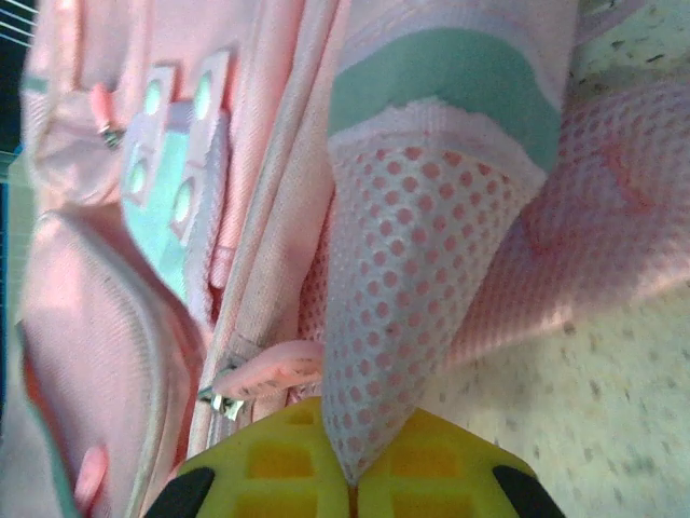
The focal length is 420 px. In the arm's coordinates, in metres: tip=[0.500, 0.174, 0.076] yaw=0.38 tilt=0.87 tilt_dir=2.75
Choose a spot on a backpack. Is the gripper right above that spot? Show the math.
Backpack: at (107, 324)
Spot straight below the gripper: (470, 382)
Offset right in the picture ≈ -0.145 m
Offset up in the picture ≈ 0.018 m
Picture right, in the arm's axes = (cos(yaw), sin(yaw)) = (cos(0.38), sin(0.38)) = (0.929, 0.371)
Picture up, in the arm's axes = (-sin(yaw), cos(yaw)) = (-0.371, 0.929)
Move = offset right × picture right + offset up × picture up = -0.145 × (0.929, 0.371) + 0.018 × (-0.371, 0.929) = (-0.141, -0.037) m
Goal = tip + move = (0.500, 0.174) + (-0.141, -0.037) = (0.359, 0.137) m
Distance to move = √((-0.141)² + (-0.037)²) = 0.146 m
Lined up (within 0.02 m)? 0.146 ≥ 0.02, so no
